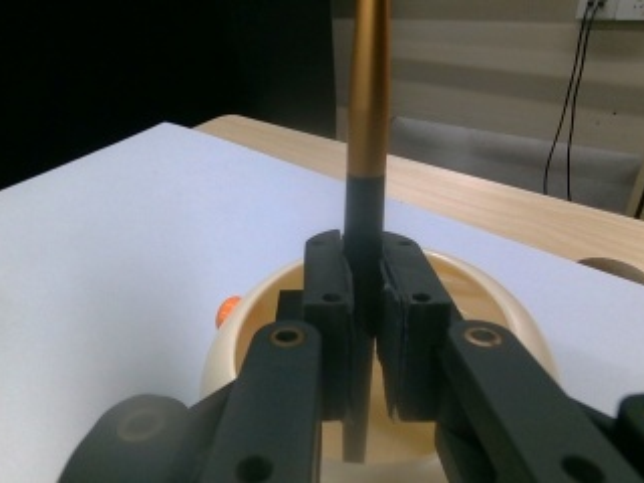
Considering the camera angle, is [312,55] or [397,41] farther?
[397,41]

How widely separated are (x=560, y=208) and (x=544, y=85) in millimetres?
1064

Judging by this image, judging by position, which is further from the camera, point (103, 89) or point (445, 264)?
point (103, 89)

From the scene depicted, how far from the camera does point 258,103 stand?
45.22 inches

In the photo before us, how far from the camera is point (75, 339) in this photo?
27.7 centimetres

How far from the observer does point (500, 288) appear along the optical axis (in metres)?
0.132

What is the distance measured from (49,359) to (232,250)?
13.8 cm

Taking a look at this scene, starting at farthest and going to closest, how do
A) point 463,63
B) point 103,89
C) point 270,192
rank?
point 463,63
point 103,89
point 270,192

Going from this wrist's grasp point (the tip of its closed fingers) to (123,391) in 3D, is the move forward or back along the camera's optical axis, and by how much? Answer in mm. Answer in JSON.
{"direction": "forward", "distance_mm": 127}

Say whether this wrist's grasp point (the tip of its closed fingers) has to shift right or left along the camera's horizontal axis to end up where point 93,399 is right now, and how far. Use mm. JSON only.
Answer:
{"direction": "left", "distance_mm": 133}

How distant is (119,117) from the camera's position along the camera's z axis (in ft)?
2.852

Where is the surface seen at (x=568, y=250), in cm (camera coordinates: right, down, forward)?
(17.9, 0.7, 31.7)

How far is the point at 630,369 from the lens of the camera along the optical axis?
0.213 meters

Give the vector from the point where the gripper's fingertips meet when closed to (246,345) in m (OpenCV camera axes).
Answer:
(-0.028, 0.021, 0.002)

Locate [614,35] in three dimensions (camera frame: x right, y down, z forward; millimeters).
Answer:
(729, -514, 1082)

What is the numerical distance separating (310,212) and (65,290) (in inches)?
7.70

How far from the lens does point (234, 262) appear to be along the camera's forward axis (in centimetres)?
32.3

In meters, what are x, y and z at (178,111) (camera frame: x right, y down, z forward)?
(-0.322, -0.290, 0.970)

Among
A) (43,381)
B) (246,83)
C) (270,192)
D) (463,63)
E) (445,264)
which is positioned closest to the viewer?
(445,264)

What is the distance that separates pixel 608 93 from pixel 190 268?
4.158ft

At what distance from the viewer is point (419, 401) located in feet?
0.262

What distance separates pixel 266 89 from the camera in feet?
3.791

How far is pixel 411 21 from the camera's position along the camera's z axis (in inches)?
55.10

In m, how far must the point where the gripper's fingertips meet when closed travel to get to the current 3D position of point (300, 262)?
0.044

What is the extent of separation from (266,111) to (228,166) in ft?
2.531

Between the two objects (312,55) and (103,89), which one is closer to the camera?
(103,89)

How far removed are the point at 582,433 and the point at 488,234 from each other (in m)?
0.282
